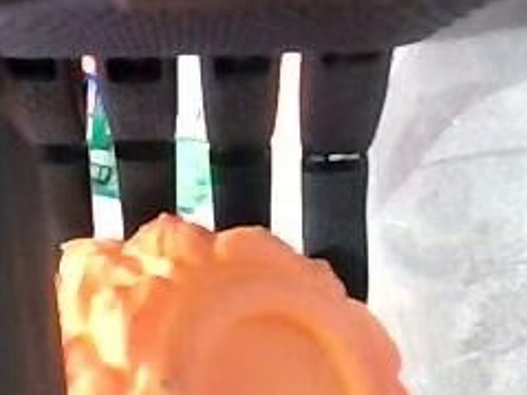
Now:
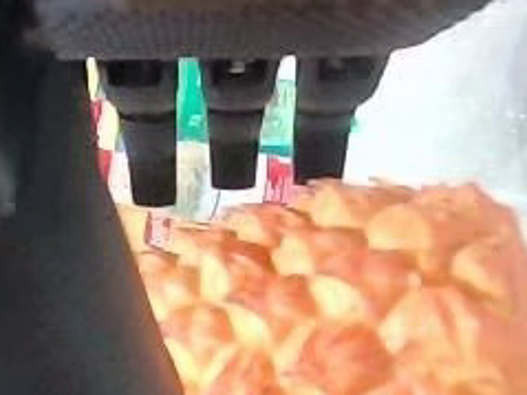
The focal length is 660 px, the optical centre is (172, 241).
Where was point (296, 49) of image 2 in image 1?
on the gripper
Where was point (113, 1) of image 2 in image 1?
on the gripper
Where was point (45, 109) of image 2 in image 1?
on the gripper
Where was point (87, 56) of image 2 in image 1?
on the gripper
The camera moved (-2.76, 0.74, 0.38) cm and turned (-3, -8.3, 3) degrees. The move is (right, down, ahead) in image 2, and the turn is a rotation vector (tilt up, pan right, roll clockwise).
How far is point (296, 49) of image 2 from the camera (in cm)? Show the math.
In image 1: it moves with the camera, so can't triangulate
Depth by eye ≈ 8.0 cm
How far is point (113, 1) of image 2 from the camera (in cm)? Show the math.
In image 1: it moves with the camera, so can't triangulate
Depth by eye ≈ 6.3 cm
